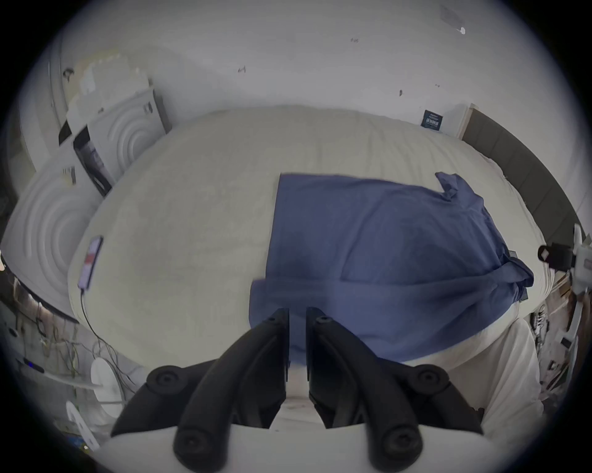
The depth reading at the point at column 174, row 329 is 8 inches.
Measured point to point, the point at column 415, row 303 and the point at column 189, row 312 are 14 inches apart.
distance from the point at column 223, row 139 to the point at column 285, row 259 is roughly 21 inches
